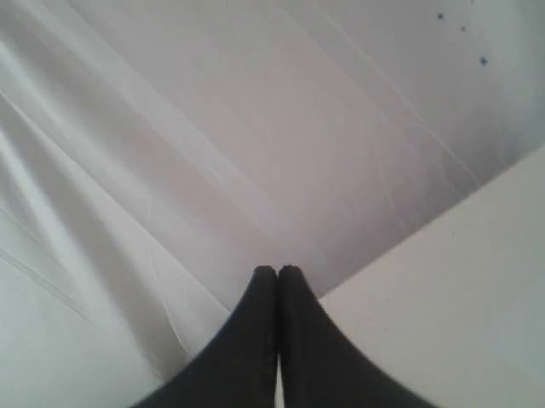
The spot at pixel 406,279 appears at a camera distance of 587 mm.
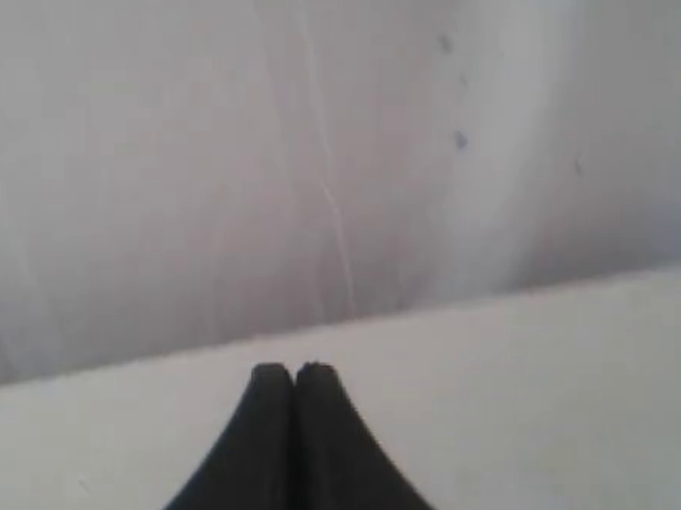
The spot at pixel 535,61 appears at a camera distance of 696 mm.
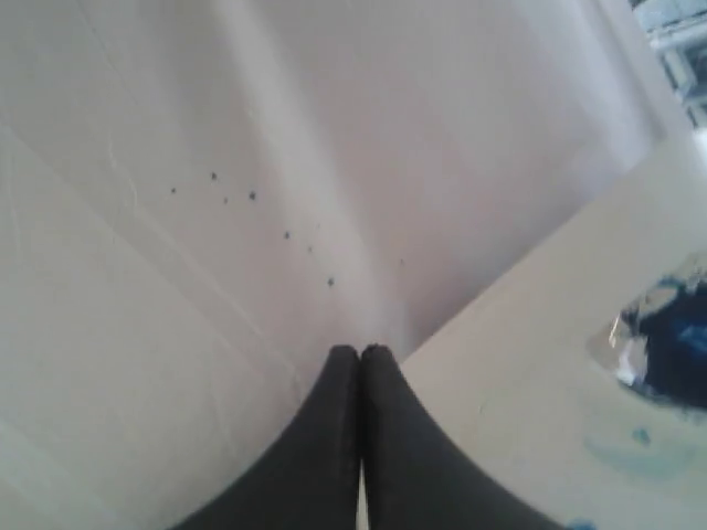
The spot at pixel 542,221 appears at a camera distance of 937 mm.
